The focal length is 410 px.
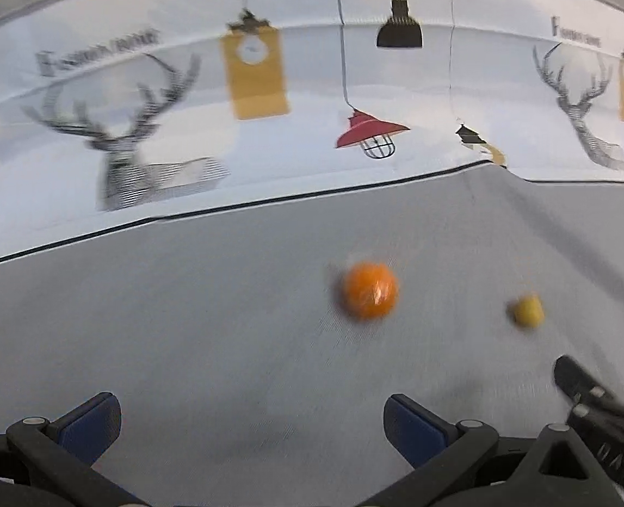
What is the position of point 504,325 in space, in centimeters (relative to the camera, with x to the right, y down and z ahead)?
(14.7, 5.0, 28.0)

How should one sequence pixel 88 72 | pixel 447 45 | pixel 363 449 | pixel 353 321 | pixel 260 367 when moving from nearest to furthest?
pixel 363 449, pixel 260 367, pixel 353 321, pixel 88 72, pixel 447 45

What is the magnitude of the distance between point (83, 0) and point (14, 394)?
0.361 m

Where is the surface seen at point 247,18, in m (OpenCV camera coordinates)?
(-0.056, -0.241, 0.359)

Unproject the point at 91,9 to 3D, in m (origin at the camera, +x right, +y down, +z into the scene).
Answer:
(-0.202, -0.250, 0.302)

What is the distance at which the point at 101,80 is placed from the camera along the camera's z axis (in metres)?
0.352

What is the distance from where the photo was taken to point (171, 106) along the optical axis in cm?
39.5

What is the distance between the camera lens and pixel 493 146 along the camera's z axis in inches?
17.00

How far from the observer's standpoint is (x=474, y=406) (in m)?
0.239

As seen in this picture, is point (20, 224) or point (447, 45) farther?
point (447, 45)

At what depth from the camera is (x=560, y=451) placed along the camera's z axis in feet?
0.257

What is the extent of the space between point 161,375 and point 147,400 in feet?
0.062

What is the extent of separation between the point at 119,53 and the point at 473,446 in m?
0.426

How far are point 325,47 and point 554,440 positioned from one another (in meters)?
0.416

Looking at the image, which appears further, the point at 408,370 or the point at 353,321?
the point at 353,321

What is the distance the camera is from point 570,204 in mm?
377

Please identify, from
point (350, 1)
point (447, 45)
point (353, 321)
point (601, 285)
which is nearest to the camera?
point (353, 321)

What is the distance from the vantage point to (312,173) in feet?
1.215

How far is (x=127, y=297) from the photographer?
27.5 centimetres

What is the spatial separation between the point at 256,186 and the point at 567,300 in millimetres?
292

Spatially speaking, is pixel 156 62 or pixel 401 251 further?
pixel 156 62

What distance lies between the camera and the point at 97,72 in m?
0.345

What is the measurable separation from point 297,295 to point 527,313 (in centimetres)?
17.9
